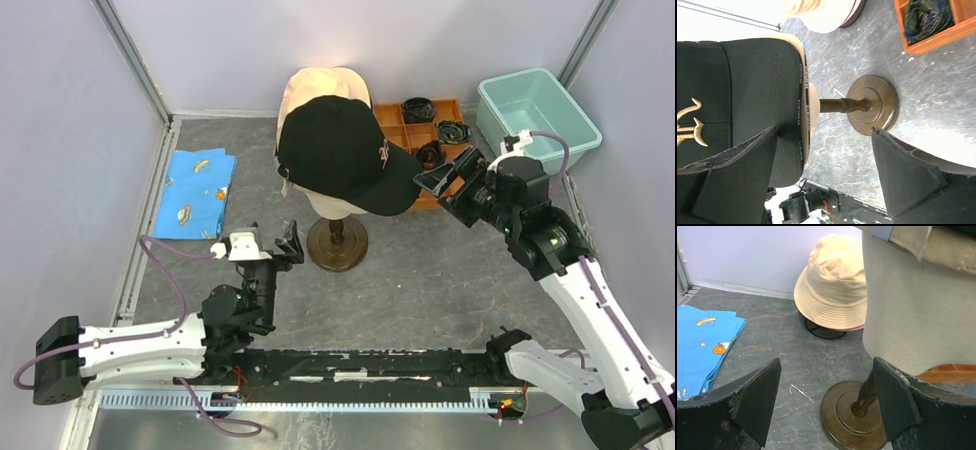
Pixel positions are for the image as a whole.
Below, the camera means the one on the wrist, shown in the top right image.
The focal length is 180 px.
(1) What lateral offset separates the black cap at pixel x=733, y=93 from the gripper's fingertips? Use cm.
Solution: 8.7 centimeters left
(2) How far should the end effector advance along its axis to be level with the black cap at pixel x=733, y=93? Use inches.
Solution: 1.7 inches
